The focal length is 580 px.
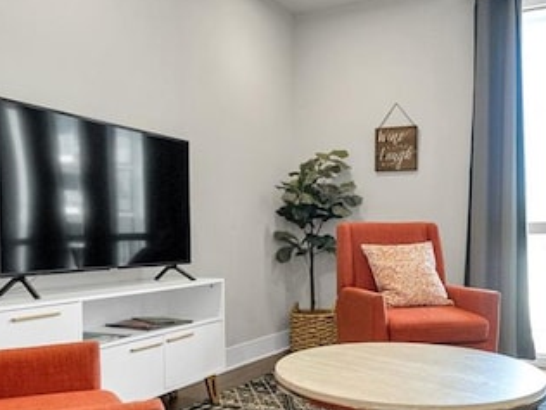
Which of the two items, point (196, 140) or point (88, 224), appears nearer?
point (88, 224)

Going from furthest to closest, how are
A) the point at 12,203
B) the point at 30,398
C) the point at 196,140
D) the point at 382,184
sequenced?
1. the point at 382,184
2. the point at 196,140
3. the point at 12,203
4. the point at 30,398

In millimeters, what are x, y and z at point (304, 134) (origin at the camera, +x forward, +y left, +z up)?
(4619, -261, 554)

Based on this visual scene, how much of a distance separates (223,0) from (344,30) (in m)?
1.07

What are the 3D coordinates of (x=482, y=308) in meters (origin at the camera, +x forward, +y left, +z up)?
(2.84, -1.06, -0.53)

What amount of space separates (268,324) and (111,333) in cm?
177

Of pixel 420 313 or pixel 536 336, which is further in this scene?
pixel 536 336

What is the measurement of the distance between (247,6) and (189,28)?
28.5 inches

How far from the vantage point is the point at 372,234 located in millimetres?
3419

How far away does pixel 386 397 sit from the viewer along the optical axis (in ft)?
4.61

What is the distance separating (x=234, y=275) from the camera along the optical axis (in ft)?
12.6

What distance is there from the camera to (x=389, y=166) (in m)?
4.23

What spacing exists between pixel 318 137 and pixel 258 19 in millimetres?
972

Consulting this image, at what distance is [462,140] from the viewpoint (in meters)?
3.99

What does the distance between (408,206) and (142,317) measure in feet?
7.03

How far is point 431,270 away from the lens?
318cm

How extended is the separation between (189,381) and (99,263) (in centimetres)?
70

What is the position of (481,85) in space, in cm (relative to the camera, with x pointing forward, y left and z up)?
(383, -139, 78)

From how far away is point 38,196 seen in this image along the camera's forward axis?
234 cm

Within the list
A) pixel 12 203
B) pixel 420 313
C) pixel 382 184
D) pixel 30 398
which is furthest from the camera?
pixel 382 184

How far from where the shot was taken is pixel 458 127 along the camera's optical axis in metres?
4.01

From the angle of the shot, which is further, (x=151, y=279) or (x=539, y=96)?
(x=539, y=96)

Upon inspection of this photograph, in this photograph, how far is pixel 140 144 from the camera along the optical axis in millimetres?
2897
